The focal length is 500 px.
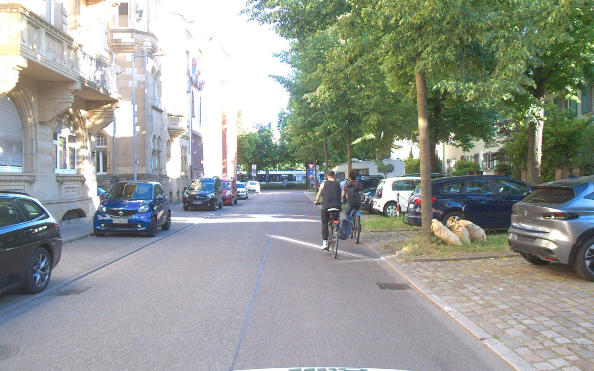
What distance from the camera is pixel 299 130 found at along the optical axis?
40.0 m

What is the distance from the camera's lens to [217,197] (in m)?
27.4

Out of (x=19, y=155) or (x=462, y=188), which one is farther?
(x=19, y=155)

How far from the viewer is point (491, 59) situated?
30.6 feet

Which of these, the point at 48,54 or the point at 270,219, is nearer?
the point at 48,54

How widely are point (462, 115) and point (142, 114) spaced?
17985 mm

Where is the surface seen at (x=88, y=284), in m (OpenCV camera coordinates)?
(-3.40, 1.55, 7.97)

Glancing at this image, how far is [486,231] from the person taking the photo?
43.7 feet

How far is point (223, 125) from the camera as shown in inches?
2421

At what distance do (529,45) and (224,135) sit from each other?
55.9 metres

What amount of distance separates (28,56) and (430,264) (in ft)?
33.5

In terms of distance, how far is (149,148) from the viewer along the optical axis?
26341mm

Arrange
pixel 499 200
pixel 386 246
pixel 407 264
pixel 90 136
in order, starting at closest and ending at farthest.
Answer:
pixel 407 264
pixel 386 246
pixel 499 200
pixel 90 136

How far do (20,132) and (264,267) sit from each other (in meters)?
9.16

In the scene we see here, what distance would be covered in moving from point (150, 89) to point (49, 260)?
2045 cm

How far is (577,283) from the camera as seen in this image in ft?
22.6

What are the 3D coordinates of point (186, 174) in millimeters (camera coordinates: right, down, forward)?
(-8625, -538, 37169)

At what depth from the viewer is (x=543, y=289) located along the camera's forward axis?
21.9ft

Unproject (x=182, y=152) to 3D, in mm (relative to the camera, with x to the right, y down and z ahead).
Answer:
(-8616, -2070, 36246)

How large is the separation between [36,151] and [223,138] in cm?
4743

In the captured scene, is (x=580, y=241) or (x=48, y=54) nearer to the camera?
(x=580, y=241)

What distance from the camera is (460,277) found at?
7708 mm

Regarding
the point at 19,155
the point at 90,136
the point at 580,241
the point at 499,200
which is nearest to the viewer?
the point at 580,241
